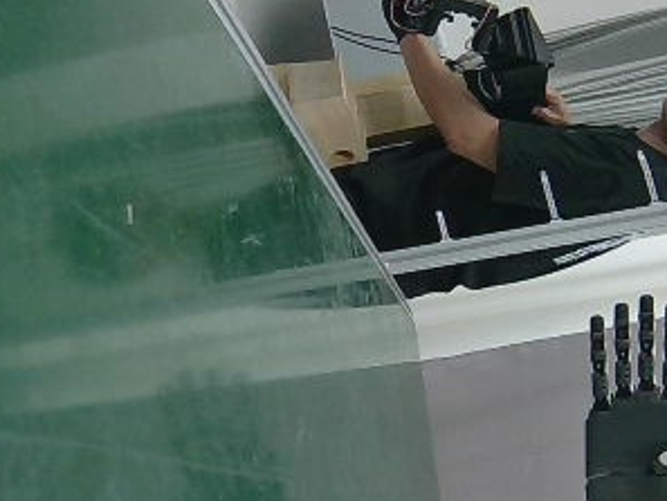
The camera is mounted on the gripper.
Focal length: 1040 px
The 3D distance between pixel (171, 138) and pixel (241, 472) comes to 14 centimeters.
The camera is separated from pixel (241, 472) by 43 centimeters.
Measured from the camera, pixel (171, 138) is 41 centimeters away.
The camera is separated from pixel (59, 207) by 29 centimeters.
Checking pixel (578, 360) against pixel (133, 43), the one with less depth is pixel (133, 43).
